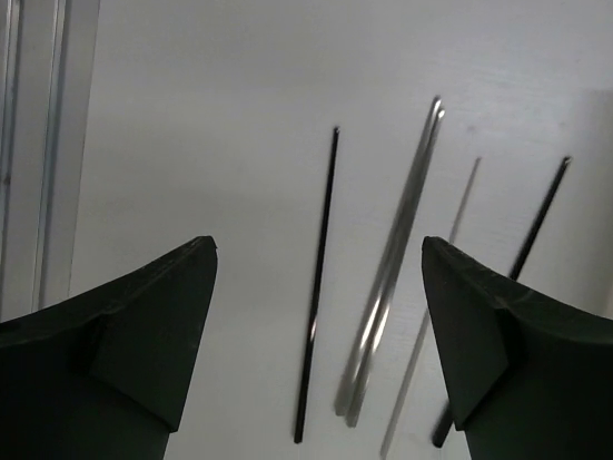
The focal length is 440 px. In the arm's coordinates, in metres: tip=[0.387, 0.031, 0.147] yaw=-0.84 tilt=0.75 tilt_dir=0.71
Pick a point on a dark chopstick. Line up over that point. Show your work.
Dark chopstick: pixel (335, 136)
Where the gripper would land: (321, 194)
Offset right in the image ≈ 0.010 m
Offset up in the image ≈ 0.038 m
Image right, in the arm's axes = (cos(yaw), sin(yaw)) = (cos(-0.84), sin(-0.84)) = (0.667, -0.745)
Image up, in the arm's axes = (-sin(yaw), cos(yaw)) = (0.745, 0.667)
Move = offset right · image right + offset up · image up = 0.010 · (0.667, -0.745) + 0.038 · (0.745, 0.667) = (0.035, 0.018) m
New position = tip + move = (0.387, 0.031) + (0.035, 0.018) = (0.422, 0.049) m
Length of the move = √(0.035² + 0.018²) = 0.039 m
Lined up to begin with (within 0.02 m)? 0.039 ≥ 0.02, so no
